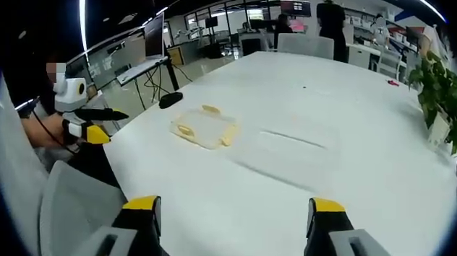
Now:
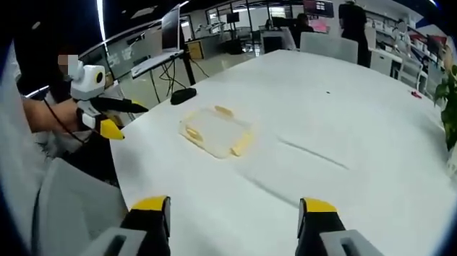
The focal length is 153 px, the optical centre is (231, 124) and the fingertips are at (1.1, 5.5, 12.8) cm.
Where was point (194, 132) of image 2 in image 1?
[186, 129]
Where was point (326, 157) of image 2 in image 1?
[310, 142]
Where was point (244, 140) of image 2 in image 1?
[232, 132]
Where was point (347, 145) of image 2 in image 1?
[327, 131]
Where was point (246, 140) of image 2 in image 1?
[233, 132]
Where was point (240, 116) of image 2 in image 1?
[226, 113]
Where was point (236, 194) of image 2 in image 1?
[229, 177]
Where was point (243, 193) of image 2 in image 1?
[235, 176]
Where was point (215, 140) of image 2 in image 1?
[205, 135]
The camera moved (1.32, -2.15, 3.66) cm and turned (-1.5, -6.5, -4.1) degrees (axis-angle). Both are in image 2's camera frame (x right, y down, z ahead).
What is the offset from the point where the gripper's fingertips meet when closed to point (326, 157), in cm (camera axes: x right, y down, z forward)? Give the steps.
Match in image 1: (310, 142)
Lens distortion: too large to triangulate
Depth ≈ 23.7 cm
Right of the camera ≈ 17.4 cm
Down from the camera ≈ 6.1 cm
From the fingertips = (right, down, depth) - fingertips = (17.4, 6.1, 23.7) - (1.1, 5.5, 12.8) = (16.3, 0.6, 10.9) cm
If I closed now, would that point be between the fingertips? no
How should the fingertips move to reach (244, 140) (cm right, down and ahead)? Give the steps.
Match in image 1: (232, 132)
Lens distortion: small
With the camera's turn undone = (232, 132) rotated by (1.5, 6.5, 4.1) degrees = (249, 129)
Shift in y = 129 - 140 = -11 px
Pixels from centre = 129 - 124 = 5 px
Depth = (focal length * move down - pixels from centre * move ahead) / shift = (153 * (-2.15) - 5 * 3.66) / (-11) = (-328.95 - 18.3) / (-11) = -347.25 / (-11) = 31.6 cm
Right of the camera = (x - centre x) * depth / focal length = (244 - 231) * 31.6 / 153 = 2.7 cm
Down from the camera = (y - centre y) * depth / focal length = (140 - 124) * 31.6 / 153 = 3.3 cm
From the fingertips = (right, down, depth) - fingertips = (2.7, 3.3, 31.6) - (1.1, 5.5, 12.8) = (1.6, -2.2, 18.8) cm
If I closed now, would that point be between the fingertips? no
